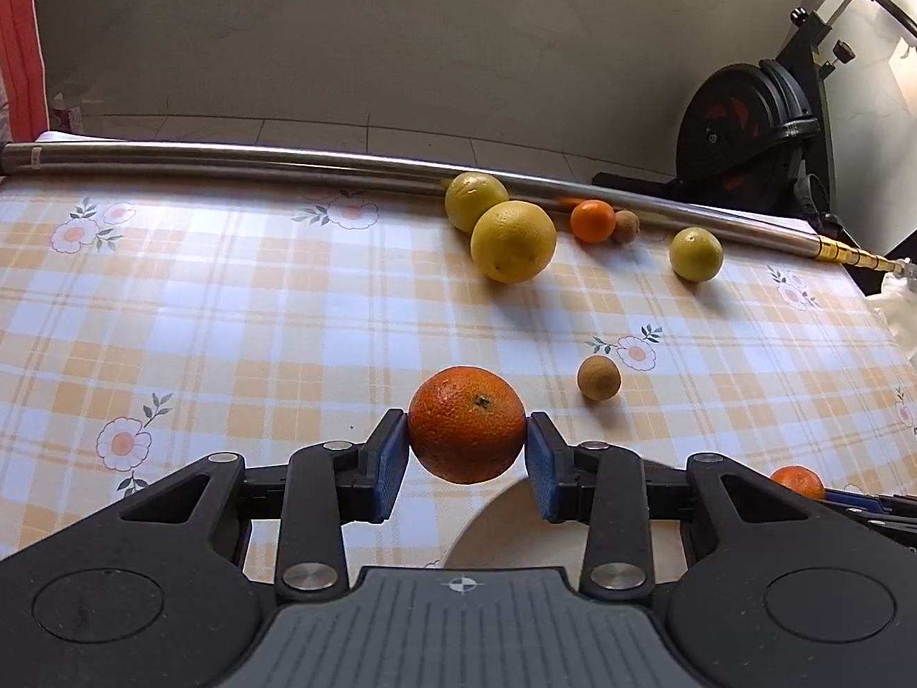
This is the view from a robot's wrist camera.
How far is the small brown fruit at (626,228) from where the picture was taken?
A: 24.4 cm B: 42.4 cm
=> B: 42.4 cm
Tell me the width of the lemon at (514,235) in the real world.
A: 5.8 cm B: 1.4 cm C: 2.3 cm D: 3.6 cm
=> A: 5.8 cm
